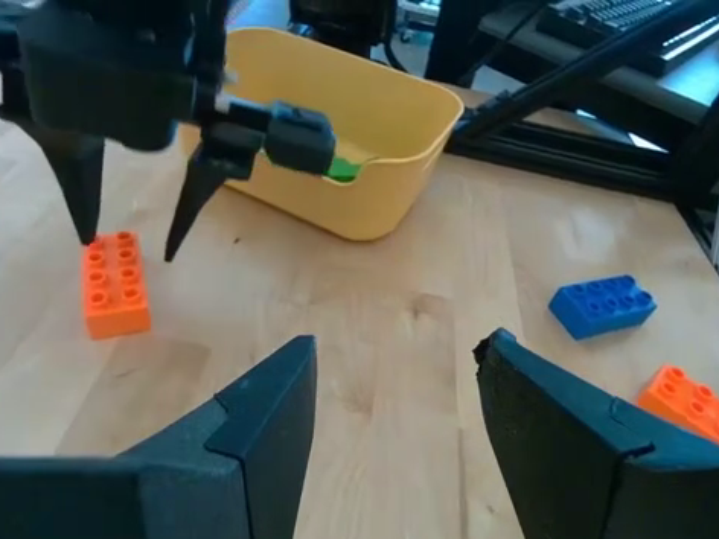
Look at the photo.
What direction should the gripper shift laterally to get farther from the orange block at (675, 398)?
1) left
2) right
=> 1)
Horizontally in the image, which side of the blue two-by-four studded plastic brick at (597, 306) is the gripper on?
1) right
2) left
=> 2)
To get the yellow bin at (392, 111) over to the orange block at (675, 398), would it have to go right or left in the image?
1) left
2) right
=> 2)
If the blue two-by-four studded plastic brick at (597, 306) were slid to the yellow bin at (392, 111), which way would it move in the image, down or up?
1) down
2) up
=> 2)
